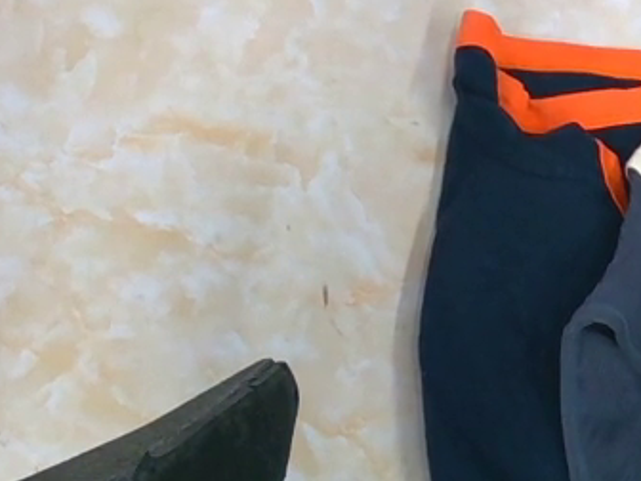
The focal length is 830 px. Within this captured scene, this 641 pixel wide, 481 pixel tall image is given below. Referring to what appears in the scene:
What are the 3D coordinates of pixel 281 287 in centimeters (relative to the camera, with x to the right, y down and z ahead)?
(-1.5, 2.0, 37.0)

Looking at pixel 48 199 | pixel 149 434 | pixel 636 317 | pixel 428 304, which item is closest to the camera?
pixel 149 434

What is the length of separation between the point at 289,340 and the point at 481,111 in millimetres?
131

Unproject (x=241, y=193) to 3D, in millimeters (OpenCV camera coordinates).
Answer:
(-32, -20, 382)

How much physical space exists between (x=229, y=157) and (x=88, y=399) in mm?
116

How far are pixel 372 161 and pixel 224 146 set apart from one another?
65 millimetres

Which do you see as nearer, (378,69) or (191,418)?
(191,418)

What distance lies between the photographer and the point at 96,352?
363mm

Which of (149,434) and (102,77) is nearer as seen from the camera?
(149,434)

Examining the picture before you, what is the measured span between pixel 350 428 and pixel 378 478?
0.024 m

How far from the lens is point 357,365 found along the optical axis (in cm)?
36.1

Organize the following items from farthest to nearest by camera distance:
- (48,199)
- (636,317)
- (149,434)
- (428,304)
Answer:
1. (48,199)
2. (428,304)
3. (636,317)
4. (149,434)

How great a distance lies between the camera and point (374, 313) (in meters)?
0.367

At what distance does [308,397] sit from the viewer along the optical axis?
358 mm

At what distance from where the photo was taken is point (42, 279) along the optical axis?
371mm

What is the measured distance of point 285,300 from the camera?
36.9 cm

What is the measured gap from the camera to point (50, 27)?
0.402 m

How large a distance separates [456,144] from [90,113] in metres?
0.158

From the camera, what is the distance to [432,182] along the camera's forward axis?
384 mm

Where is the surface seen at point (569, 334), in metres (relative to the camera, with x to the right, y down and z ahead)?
(0.096, 0.037, 0.309)

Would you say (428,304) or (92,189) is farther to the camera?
(92,189)

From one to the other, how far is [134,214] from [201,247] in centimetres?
3.1

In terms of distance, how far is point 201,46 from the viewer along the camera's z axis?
0.401m
